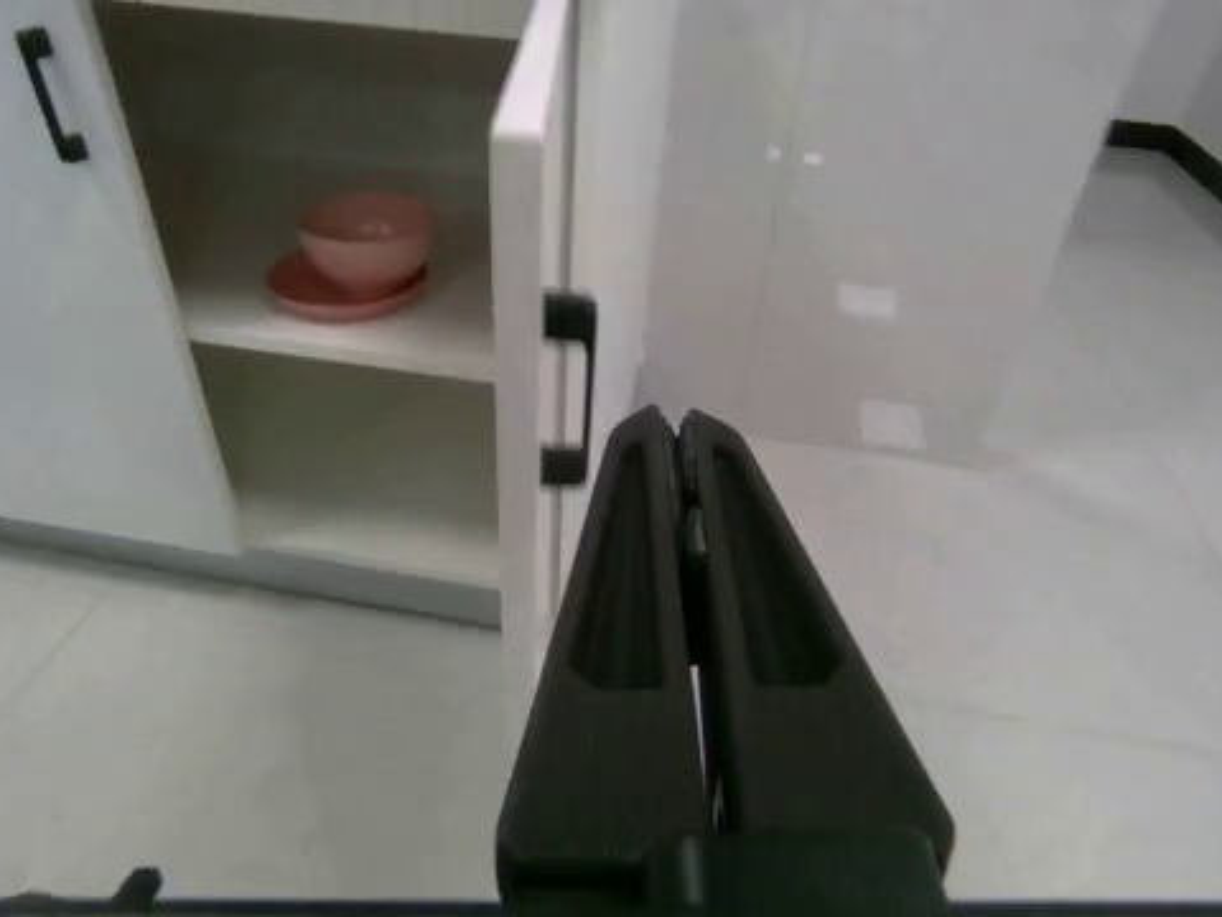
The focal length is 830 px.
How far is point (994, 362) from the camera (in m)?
1.340
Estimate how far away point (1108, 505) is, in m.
1.297
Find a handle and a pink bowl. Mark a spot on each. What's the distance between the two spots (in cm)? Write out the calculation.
Handle: pixel (36, 47), depth ≈ 66.0 cm
Pink bowl: pixel (342, 243), depth ≈ 83.8 cm
Difference across the image ≈ 22.0 cm
Depth difference = 83.8 - 66.0 = 17.8 cm
Total distance = sqrt(difference across the image^2 + depth difference^2) = sqrt(22.0^2 + 17.8^2) = 28.3 cm
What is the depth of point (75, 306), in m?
0.825
